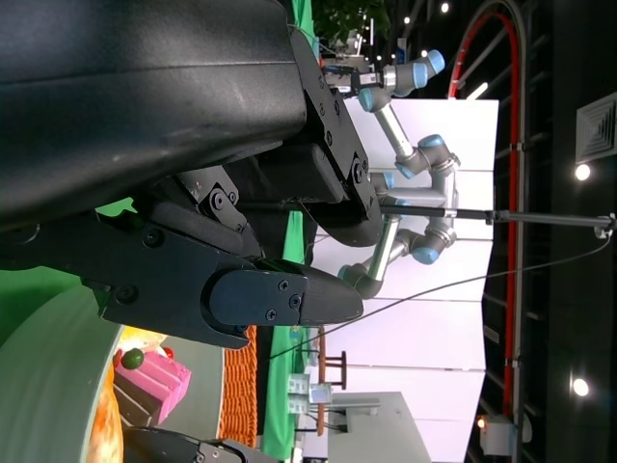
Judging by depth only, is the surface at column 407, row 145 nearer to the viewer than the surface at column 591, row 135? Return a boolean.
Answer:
True
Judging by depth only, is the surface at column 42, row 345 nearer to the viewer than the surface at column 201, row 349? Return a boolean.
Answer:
True
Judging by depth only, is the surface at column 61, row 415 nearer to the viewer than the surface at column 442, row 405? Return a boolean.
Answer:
True
